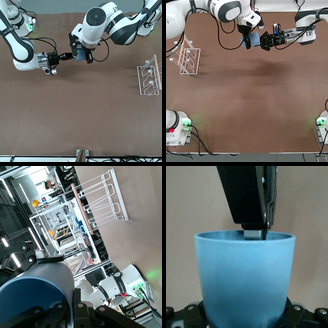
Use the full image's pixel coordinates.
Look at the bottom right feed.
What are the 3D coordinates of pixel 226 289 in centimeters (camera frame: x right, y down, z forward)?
(-1.4, 2.9, 9.0)

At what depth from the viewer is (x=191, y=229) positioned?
1.381 feet

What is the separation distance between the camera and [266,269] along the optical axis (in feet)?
0.287

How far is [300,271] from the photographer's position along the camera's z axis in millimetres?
460

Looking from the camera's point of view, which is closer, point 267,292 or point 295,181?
point 267,292

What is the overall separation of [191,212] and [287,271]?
0.345 metres

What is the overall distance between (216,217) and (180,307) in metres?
0.318

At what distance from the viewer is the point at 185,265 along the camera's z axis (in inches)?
16.84

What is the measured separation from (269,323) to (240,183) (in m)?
0.113

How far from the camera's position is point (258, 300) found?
0.093m

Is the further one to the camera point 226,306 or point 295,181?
point 295,181

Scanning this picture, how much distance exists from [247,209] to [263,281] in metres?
0.062

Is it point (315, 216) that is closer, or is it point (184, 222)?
point (184, 222)

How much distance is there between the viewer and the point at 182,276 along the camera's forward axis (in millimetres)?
430

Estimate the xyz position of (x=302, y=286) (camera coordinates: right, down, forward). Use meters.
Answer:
(0.204, 0.146, 0.465)

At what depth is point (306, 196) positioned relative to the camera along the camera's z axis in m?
0.441

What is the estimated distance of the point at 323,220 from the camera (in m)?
0.452
